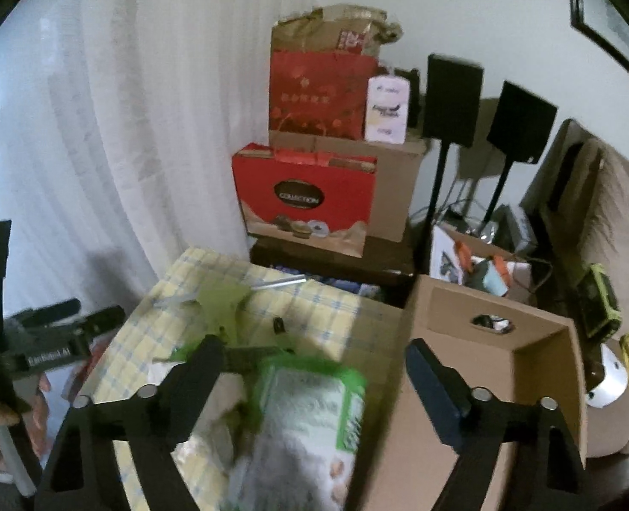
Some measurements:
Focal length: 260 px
1. Which is further off, the point at (133, 94) or the green snack packet seen at (304, 435)?
point at (133, 94)
2. Compared with the point at (319, 327), is the point at (265, 478) closer to the camera? Answer yes or no.
Yes.
3. how far is the green snack packet seen at (304, 435) from the point at (132, 314) in real life
In centimeters, please. Roughly is fine. Just the number.
33
